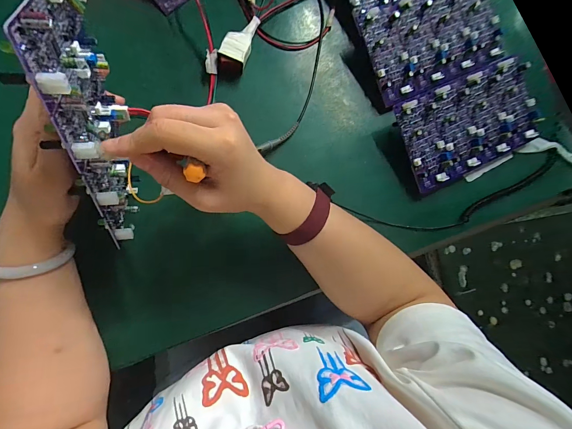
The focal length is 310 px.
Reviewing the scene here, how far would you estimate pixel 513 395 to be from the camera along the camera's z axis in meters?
0.198

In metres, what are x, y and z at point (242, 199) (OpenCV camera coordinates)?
(-0.035, -0.012, 0.248)

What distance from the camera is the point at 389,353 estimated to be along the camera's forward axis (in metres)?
0.274

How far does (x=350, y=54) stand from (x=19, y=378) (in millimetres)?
491

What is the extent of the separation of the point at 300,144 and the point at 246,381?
0.266 metres

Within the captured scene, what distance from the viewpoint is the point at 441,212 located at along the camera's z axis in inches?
15.69

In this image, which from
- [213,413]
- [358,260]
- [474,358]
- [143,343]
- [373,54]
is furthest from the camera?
[373,54]

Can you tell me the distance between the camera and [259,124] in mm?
376

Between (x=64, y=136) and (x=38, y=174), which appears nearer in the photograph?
(x=64, y=136)

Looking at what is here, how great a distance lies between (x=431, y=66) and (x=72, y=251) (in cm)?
46.2

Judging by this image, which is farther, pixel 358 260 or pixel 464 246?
pixel 464 246

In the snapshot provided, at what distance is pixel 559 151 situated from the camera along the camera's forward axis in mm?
439

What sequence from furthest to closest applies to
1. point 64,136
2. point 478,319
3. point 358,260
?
point 478,319 > point 358,260 > point 64,136

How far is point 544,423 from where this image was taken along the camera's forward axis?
0.184 metres

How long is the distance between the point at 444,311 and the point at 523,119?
11.71 inches

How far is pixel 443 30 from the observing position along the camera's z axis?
396mm

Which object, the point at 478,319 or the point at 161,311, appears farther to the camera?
the point at 478,319

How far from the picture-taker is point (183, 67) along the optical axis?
1.235 ft

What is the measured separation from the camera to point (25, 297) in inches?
10.24

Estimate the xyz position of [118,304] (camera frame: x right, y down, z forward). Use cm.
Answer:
(-18.3, 9.8, 33.8)

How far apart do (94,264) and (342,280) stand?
0.263 m

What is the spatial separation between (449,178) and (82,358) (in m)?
0.439

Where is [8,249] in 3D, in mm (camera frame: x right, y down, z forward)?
(-223, 28, 250)
